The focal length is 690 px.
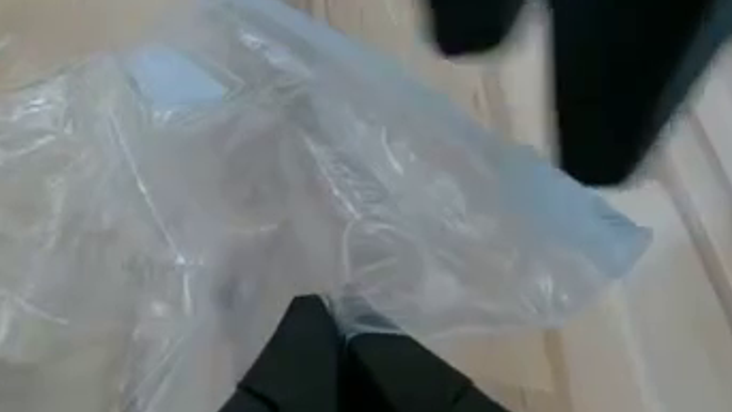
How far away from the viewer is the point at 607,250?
33.4 centimetres

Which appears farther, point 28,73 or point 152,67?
point 152,67

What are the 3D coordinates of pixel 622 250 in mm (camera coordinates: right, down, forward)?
(116, 21, 340)

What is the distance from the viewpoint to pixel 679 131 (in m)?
0.451

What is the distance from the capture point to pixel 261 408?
0.222ft

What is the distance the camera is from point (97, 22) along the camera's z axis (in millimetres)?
249

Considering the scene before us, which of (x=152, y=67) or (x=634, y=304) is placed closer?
(x=152, y=67)

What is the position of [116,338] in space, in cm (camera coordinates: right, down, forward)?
(-7.0, 3.7, 18.4)

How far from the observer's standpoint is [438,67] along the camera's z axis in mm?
353

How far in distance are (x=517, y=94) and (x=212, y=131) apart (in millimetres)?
193

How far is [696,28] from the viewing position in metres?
0.118

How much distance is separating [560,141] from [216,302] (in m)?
0.123

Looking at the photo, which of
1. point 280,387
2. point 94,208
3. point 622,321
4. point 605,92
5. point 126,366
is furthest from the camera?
point 622,321

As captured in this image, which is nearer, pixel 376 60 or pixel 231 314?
pixel 231 314

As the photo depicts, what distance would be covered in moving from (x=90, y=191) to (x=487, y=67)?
0.779 ft

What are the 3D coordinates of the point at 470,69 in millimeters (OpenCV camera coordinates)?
(52, -70, 368)

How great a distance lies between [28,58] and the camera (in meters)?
0.223

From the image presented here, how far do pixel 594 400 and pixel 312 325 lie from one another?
21.1 cm

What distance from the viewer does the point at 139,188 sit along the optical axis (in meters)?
0.216

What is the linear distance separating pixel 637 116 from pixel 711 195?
341mm

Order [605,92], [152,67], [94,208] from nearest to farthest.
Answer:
[605,92] < [94,208] < [152,67]

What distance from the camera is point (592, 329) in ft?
0.974

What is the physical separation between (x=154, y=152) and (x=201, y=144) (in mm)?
17
